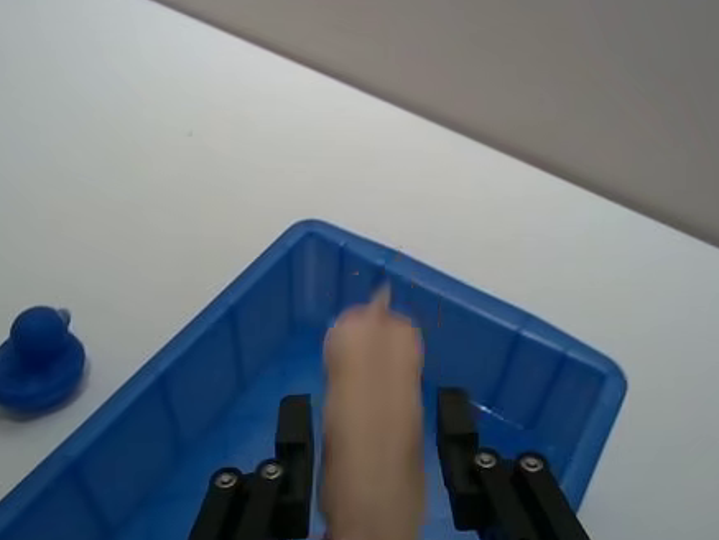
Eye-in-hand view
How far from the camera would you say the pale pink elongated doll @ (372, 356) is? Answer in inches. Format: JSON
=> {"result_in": 6.8}
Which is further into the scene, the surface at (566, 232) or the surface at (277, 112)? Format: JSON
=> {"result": "surface at (277, 112)"}
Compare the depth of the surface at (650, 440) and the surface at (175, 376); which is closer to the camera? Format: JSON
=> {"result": "surface at (175, 376)"}
